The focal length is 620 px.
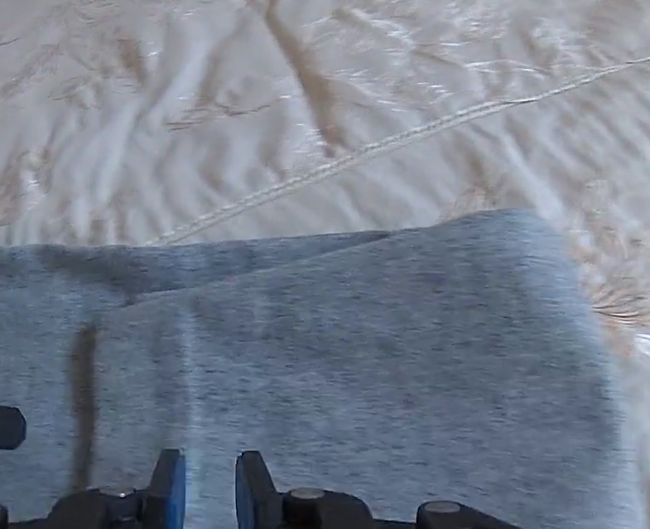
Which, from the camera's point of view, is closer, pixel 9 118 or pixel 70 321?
pixel 70 321

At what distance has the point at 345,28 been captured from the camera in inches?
15.27

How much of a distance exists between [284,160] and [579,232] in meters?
0.156

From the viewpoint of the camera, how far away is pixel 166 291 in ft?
0.928

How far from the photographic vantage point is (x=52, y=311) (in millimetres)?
287

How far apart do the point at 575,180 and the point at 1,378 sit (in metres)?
0.306

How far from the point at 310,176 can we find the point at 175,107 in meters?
0.105

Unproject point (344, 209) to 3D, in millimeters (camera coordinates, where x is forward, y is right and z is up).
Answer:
(306, 10, 27)

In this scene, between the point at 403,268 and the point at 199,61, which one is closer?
the point at 403,268

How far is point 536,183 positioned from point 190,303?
0.182 metres

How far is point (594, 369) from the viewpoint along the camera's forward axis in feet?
0.797

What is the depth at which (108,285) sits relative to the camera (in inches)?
11.45

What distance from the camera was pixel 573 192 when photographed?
0.299 meters

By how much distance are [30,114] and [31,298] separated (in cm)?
15.8

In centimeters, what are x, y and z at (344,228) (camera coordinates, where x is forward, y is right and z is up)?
(29.9, 0.9, 1.7)

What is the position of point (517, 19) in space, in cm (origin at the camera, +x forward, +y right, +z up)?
(38.0, 13.3, 16.3)

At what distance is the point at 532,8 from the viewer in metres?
0.386

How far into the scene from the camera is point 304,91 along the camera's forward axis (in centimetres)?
35.8

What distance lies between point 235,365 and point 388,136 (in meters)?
0.152

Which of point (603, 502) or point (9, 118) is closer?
point (603, 502)

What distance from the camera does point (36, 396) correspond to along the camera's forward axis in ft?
0.849
